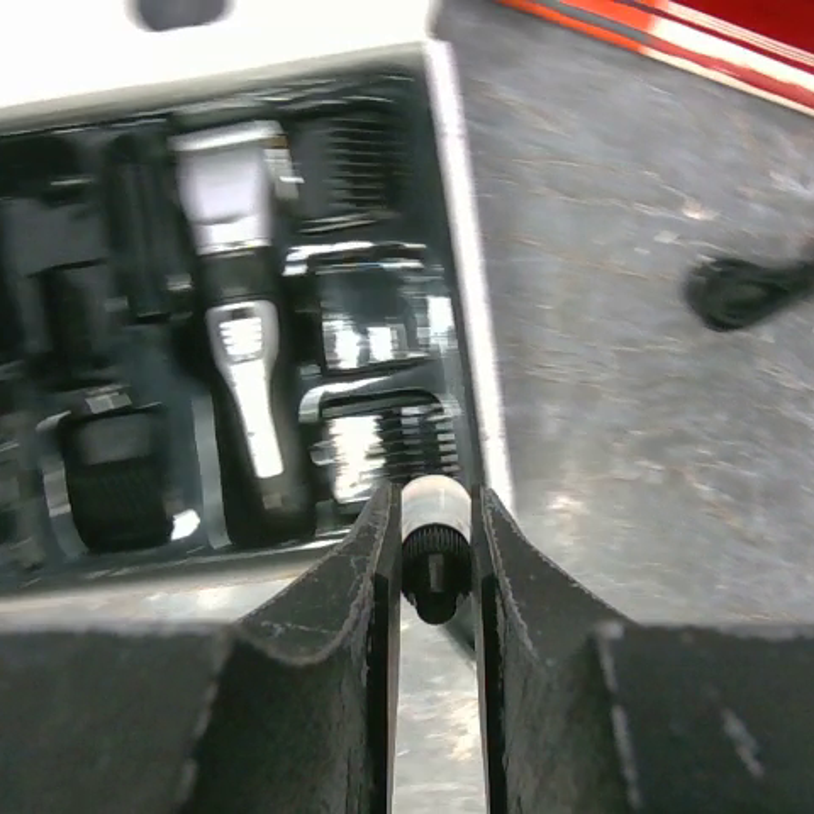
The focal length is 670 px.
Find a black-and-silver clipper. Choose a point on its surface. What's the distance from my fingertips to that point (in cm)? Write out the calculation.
Where the fingertips would meet: pixel (439, 501), depth ≈ 14.9 cm
Black-and-silver clipper: pixel (226, 177), depth ≈ 28.6 cm
Ahead = object depth − fingertip depth = 28.6 − 14.9 = 13.7 cm
Right of the fingertips ≈ -9.4 cm
Down from the fingertips ≈ -12.1 cm
Distance = √(ahead² + right² + down²) = √(13.7² + (-9.4)² + (-12.1)²) = 20.6 cm
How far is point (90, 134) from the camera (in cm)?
27.9
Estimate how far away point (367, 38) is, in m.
0.261
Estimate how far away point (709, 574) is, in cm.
32.6
